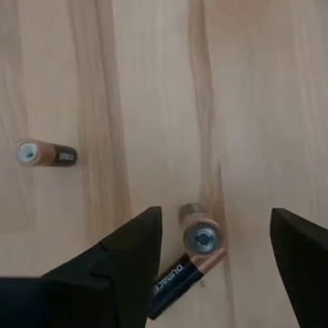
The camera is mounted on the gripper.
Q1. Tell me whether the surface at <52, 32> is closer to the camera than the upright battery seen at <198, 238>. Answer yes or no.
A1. no

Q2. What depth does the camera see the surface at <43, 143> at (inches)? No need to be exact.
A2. Around 4 inches.

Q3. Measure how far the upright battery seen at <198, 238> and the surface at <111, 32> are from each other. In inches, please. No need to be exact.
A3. 4 inches or so.

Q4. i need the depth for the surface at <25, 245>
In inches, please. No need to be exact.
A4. Approximately 6 inches.

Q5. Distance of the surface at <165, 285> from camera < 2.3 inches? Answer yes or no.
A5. no

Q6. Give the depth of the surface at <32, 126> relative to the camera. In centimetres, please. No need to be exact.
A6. Maybe 15 centimetres.

